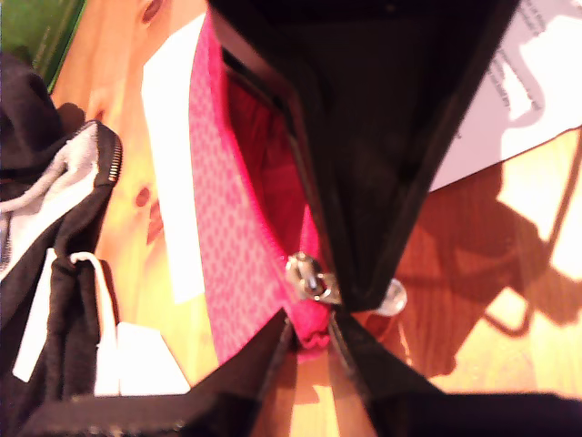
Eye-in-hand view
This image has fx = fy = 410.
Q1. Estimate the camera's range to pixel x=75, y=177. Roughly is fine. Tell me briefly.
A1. The image puts pixel x=75, y=177 at a depth of 0.33 metres.

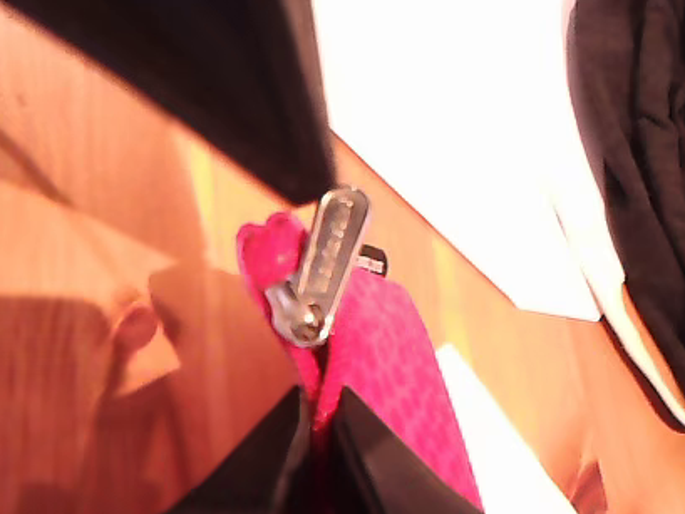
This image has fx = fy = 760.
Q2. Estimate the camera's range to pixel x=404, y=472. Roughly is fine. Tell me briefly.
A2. The image puts pixel x=404, y=472 at a depth of 0.10 metres.

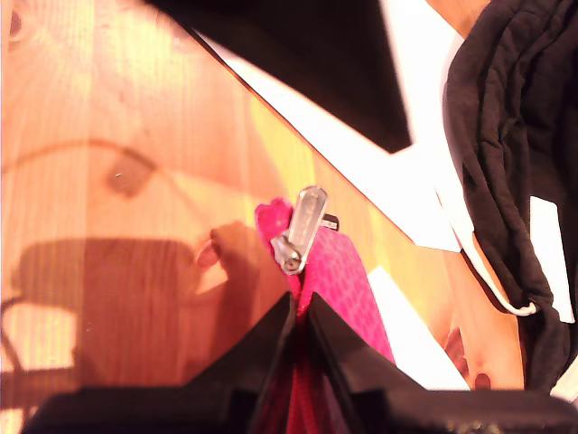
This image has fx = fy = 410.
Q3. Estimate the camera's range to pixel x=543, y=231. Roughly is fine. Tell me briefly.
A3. The image puts pixel x=543, y=231 at a depth of 0.33 metres.

